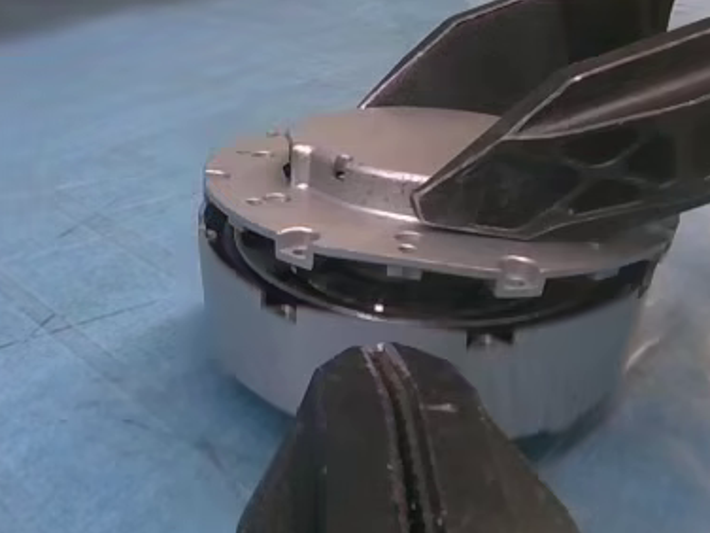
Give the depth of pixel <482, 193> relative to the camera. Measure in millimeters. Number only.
117
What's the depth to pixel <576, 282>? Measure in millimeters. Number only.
124
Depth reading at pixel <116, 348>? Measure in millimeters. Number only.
171
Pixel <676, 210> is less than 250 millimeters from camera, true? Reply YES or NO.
YES.
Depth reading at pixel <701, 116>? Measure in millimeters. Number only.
110
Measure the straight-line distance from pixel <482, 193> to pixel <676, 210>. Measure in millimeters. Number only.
32
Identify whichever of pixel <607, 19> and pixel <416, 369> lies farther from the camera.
pixel <607, 19>
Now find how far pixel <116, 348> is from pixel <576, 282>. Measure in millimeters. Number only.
105
